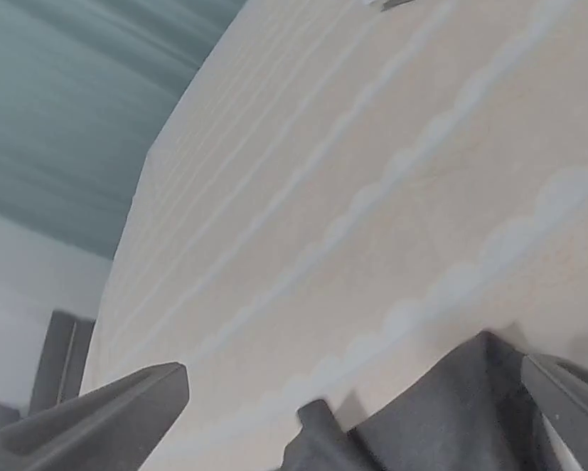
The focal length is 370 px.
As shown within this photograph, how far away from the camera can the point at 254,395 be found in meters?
0.240

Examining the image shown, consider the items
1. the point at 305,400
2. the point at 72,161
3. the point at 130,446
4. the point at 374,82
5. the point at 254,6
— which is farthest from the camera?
the point at 72,161

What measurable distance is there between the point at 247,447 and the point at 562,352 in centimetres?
19.9

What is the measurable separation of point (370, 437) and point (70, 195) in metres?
2.437

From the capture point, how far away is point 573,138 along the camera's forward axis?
113 millimetres

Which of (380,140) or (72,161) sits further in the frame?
(72,161)

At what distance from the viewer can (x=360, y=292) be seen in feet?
0.623

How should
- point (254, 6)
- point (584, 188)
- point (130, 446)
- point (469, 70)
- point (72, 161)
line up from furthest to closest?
1. point (72, 161)
2. point (254, 6)
3. point (469, 70)
4. point (584, 188)
5. point (130, 446)

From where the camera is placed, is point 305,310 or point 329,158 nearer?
point 305,310

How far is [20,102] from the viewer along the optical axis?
1585 mm

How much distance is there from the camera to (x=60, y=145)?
5.946ft

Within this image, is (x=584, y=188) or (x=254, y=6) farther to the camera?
(x=254, y=6)

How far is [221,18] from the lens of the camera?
1.315m

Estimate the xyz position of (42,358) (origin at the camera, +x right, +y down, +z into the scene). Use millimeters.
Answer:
(-1475, 741, 1944)

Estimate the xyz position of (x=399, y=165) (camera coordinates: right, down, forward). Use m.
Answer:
(0.057, -0.038, 0.193)

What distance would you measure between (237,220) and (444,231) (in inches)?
9.48

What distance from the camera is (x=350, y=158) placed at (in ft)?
0.772

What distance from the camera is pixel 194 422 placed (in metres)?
0.304

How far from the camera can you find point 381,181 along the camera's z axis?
202 millimetres

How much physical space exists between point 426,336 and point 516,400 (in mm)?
49

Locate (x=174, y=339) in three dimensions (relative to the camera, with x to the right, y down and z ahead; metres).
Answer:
(-0.136, 0.119, 0.413)

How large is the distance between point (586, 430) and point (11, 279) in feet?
8.949

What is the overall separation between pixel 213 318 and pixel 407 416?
237mm
